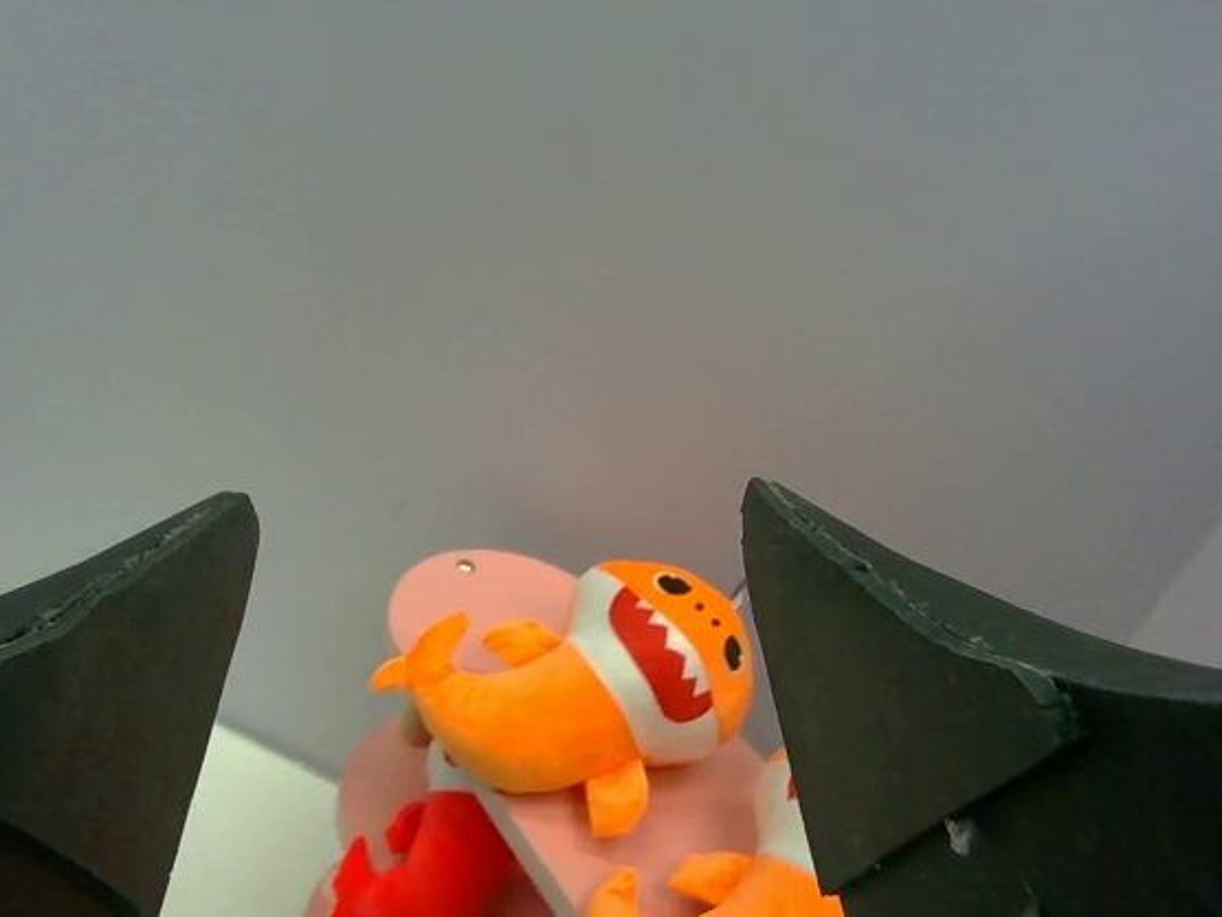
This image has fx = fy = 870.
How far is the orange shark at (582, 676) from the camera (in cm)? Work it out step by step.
Physical size ≈ 16.4 cm
Edge pixels: (476, 775), (693, 576)
Apparent size = sqrt((693 - 476)^2 + (775 - 576)^2) = 294 px
Distance from the camera = focal length * physical size / apparent size = 870 * 16.4 / 294 = 48.5 cm
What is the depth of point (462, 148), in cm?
60.8
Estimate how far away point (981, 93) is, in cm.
50.4
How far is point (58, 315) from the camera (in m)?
0.761
